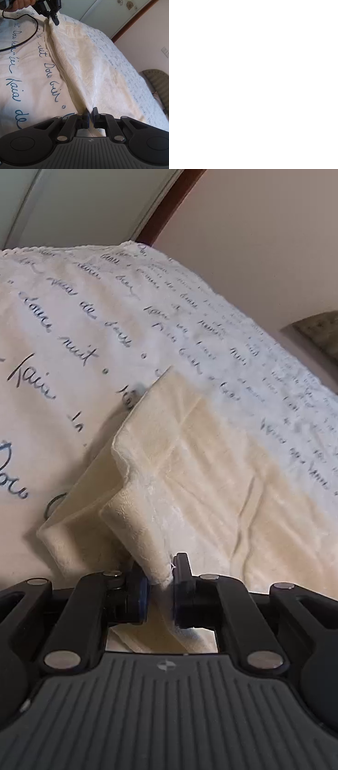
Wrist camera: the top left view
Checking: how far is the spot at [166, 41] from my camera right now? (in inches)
39.1in.
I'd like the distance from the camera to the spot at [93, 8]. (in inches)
32.6in.
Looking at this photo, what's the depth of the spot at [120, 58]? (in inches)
21.9in.
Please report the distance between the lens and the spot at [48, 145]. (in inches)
1.9in.
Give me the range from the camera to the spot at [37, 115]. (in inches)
4.5in.
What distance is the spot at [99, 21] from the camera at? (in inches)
42.5in.
